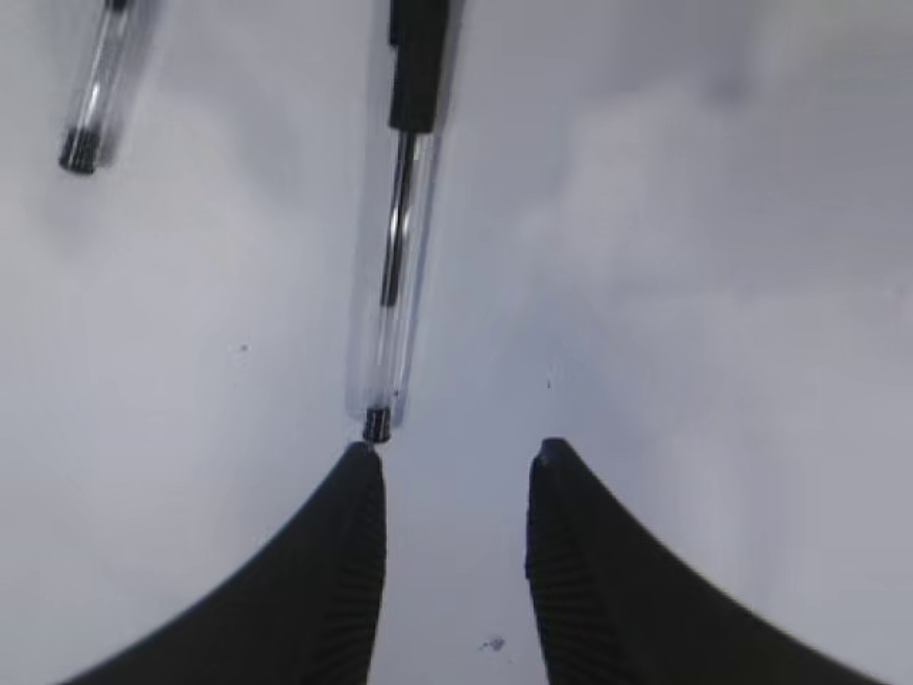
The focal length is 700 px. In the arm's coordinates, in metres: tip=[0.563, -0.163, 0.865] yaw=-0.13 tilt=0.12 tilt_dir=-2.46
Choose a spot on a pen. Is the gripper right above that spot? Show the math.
Pen: pixel (417, 36)
Where the gripper would land: (470, 285)
Gap right in the picture ≈ -0.012 m
Gap up in the picture ≈ 0.059 m
Picture right, in the arm's axes = (cos(yaw), sin(yaw)) = (cos(-0.13), sin(-0.13)) = (0.992, -0.130)
Picture up, in the arm's axes = (-sin(yaw), cos(yaw)) = (0.130, 0.992)
Move = gap right × picture right + gap up × picture up = -0.012 × (0.992, -0.130) + 0.059 × (0.130, 0.992) = (-0.004, 0.060) m
Target = tip + move = (0.563, -0.163) + (-0.004, 0.060) = (0.559, -0.103) m
Distance to move = √((-0.004)² + 0.060²) = 0.060 m
Lined up (within 0.02 m)? 0.060 ≥ 0.02, so no
